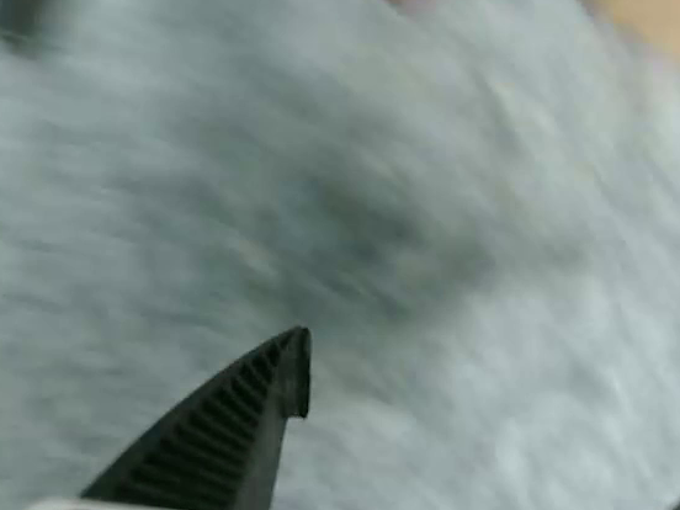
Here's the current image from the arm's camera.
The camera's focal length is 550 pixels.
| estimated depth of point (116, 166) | 16.1 cm. |
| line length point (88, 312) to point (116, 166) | 4.2 cm. |
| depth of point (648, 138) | 17.2 cm. |
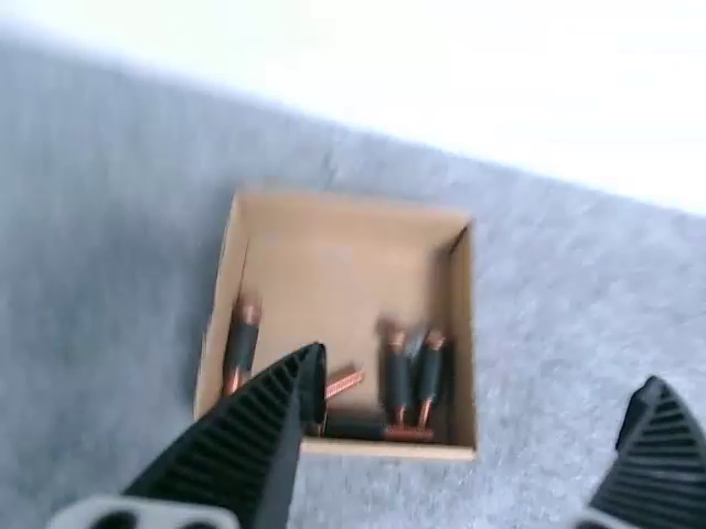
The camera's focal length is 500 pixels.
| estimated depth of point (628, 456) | 8.5 cm. |
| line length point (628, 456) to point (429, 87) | 33.2 cm. |
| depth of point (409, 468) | 31.0 cm. |
